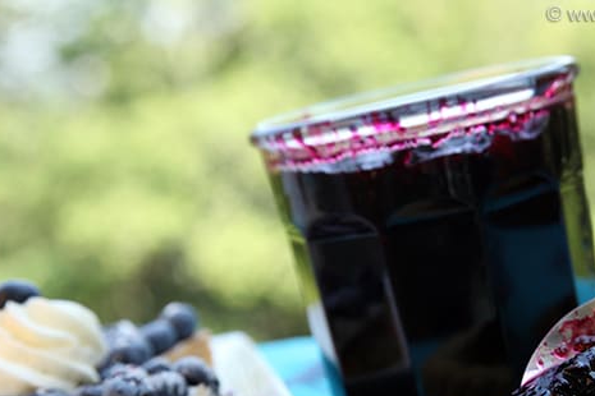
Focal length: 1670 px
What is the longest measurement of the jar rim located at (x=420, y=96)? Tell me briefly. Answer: From one end to the other, the jar rim located at (x=420, y=96) is roughly 8.3 centimetres.
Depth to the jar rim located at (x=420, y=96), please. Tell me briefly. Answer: Looking through the camera, the jar rim located at (x=420, y=96) is about 40.3 centimetres away.
